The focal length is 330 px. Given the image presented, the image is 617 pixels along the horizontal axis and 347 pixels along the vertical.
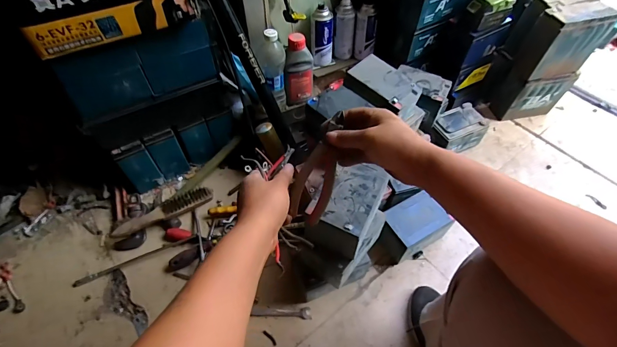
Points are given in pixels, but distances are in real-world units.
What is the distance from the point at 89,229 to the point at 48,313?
0.676ft

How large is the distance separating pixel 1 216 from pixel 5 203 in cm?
3.4

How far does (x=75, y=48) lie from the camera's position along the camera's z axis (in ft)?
1.893

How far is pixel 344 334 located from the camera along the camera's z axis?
2.270 feet

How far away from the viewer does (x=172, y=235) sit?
79.5cm

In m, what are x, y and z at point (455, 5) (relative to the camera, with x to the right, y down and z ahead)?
(0.383, -0.436, 0.849)

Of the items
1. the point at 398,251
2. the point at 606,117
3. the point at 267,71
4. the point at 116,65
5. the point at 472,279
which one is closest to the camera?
the point at 472,279

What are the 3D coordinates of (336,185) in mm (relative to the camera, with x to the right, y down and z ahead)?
(48, 21, 560)

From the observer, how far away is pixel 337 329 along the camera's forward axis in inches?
27.67

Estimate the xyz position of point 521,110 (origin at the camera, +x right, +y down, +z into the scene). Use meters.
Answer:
(0.671, -0.198, 1.031)

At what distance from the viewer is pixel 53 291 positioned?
2.418 ft

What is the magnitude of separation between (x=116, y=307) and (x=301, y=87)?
0.686 meters

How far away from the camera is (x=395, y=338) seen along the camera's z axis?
682mm

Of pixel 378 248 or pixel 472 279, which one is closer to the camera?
pixel 472 279

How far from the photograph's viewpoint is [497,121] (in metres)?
1.059

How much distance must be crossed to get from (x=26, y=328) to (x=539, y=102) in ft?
4.779

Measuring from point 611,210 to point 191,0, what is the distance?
3.766 ft

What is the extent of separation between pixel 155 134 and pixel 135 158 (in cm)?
7.8

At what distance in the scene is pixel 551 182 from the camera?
3.088ft

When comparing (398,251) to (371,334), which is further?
(398,251)

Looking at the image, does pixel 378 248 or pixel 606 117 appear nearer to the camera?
pixel 378 248

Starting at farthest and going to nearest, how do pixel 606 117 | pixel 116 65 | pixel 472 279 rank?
pixel 606 117
pixel 116 65
pixel 472 279

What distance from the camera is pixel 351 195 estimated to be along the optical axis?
551 mm
